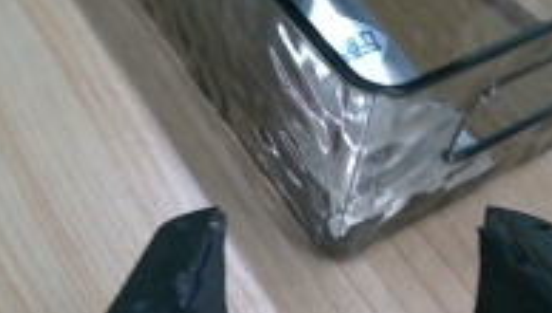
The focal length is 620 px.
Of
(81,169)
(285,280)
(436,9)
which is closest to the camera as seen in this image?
(285,280)

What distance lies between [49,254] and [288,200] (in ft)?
0.25

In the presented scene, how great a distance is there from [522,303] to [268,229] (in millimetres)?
123

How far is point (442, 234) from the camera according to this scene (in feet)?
0.66

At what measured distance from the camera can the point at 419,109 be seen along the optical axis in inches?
5.63

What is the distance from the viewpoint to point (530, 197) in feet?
0.70

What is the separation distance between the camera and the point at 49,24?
0.26m

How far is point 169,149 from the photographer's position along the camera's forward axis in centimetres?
22.0

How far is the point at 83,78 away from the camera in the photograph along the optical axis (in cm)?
23.9

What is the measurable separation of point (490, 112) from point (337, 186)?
48 millimetres

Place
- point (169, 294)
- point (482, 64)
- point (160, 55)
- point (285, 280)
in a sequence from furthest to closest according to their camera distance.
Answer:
1. point (160, 55)
2. point (285, 280)
3. point (482, 64)
4. point (169, 294)

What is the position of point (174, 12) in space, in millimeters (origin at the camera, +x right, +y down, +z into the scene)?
(-37, -52, 235)

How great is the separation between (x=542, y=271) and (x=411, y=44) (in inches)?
7.53

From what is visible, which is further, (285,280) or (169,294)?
(285,280)

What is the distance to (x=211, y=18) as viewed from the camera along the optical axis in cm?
19.8

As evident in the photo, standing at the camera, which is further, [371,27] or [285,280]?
[371,27]

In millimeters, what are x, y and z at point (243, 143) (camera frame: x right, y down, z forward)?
(-11, -4, 220)

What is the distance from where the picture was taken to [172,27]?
0.24m

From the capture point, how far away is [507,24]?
0.889 feet

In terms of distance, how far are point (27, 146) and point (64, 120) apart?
16mm

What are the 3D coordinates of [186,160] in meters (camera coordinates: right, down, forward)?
(-0.031, 0.002, 0.216)

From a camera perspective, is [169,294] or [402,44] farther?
[402,44]
